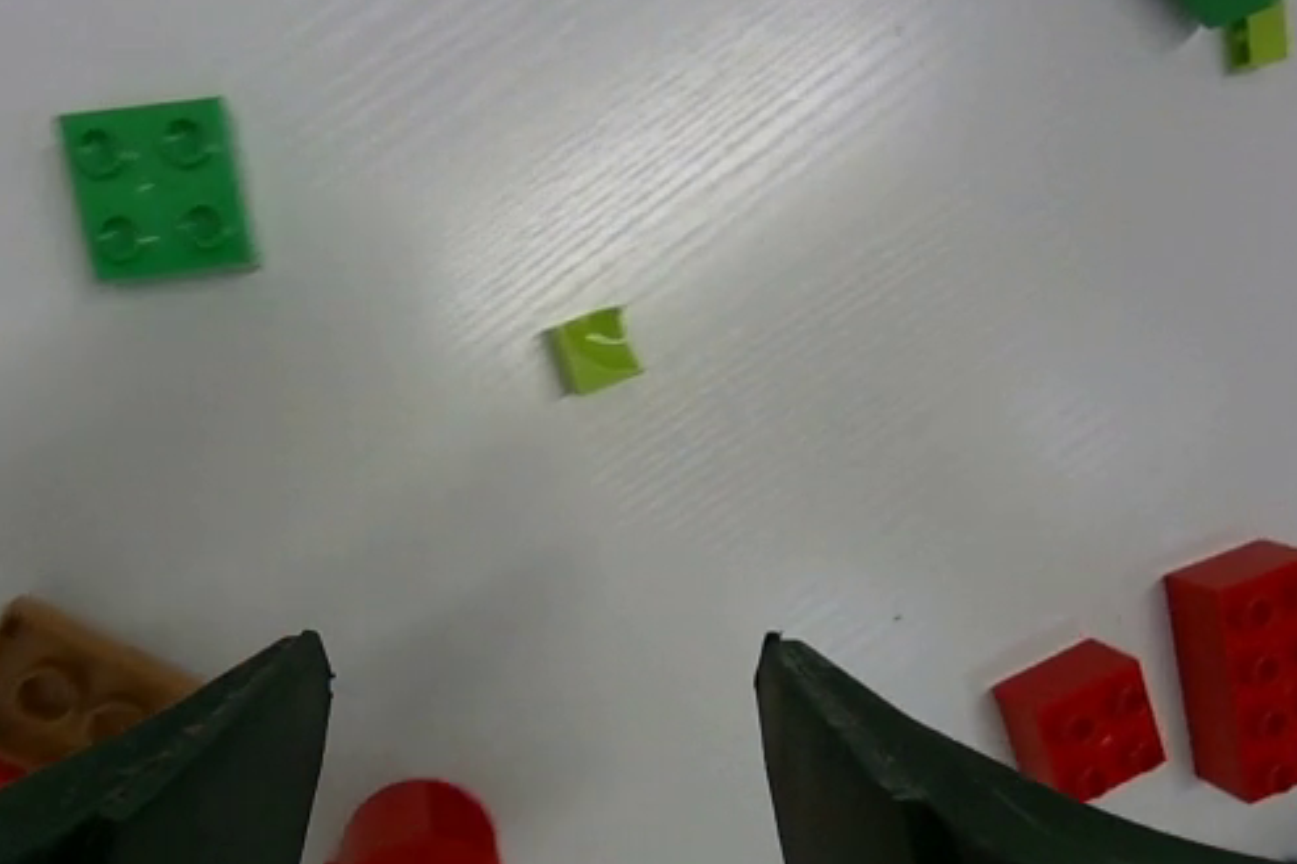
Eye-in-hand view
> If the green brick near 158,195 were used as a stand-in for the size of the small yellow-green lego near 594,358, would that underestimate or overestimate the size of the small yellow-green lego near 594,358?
overestimate
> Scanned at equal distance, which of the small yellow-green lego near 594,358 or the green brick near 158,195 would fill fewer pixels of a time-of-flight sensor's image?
the small yellow-green lego
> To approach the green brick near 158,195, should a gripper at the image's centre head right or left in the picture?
left
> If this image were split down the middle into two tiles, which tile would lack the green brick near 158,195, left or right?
right
